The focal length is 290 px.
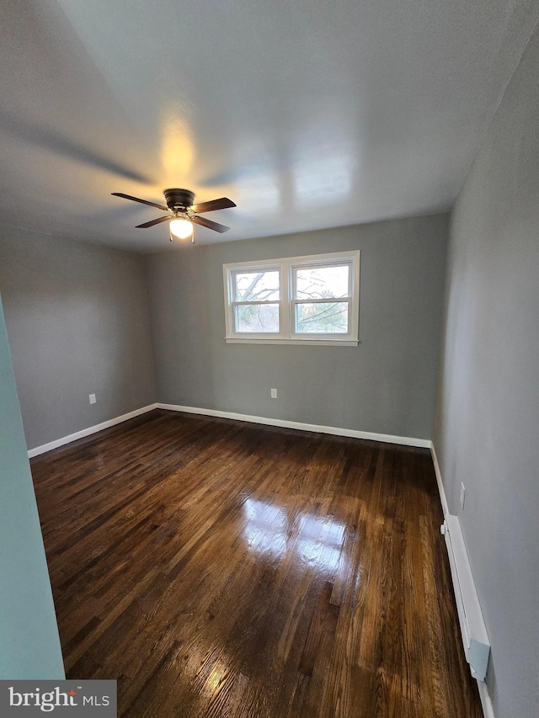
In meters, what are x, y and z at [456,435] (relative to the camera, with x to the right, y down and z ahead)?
(1.23, 0.51, 1.89)

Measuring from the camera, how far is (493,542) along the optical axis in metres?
1.12

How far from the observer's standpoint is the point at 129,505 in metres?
2.28

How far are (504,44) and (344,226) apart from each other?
2153 mm

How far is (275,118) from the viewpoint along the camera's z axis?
4.46 feet

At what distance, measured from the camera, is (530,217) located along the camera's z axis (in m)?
0.93

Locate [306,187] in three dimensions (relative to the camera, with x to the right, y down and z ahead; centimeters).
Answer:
(27, -127, 211)

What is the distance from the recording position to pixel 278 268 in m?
3.53

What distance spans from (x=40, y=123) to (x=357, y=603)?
2.84 meters

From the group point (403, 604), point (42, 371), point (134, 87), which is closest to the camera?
point (134, 87)

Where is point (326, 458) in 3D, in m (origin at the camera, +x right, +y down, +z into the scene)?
(0.58, 1.02, 2.92)

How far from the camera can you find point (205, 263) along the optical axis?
388 cm

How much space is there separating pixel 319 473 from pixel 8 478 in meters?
2.44

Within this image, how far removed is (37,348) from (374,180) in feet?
12.1

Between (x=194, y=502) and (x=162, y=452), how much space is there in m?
1.06

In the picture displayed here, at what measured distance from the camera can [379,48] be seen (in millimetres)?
1006

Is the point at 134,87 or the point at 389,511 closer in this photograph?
the point at 134,87

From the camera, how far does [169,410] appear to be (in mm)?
4539

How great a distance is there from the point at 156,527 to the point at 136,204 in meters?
2.52

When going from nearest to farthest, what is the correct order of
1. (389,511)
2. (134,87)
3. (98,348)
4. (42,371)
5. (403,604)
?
(134,87) → (403,604) → (389,511) → (42,371) → (98,348)

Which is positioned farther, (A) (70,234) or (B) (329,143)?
(A) (70,234)

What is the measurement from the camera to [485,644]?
1075 mm

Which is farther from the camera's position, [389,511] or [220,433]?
[220,433]
